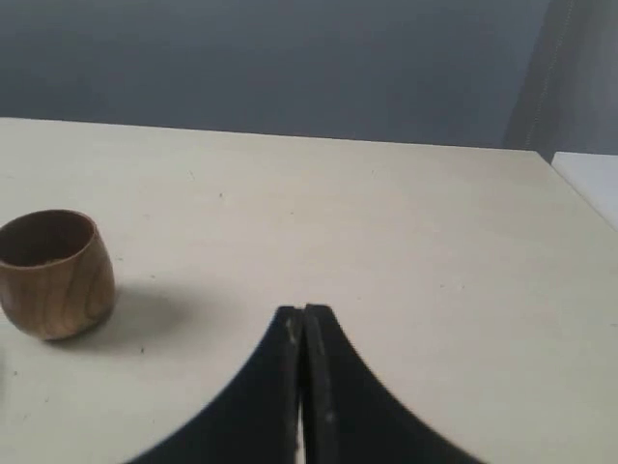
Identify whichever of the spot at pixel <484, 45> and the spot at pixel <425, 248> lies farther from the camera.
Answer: the spot at pixel <484, 45>
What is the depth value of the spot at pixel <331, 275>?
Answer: 43.5 centimeters
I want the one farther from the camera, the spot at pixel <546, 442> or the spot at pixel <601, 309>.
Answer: the spot at pixel <601, 309>
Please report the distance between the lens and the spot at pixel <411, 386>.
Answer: 34.0 centimeters
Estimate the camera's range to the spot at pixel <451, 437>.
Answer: 30.9 centimeters
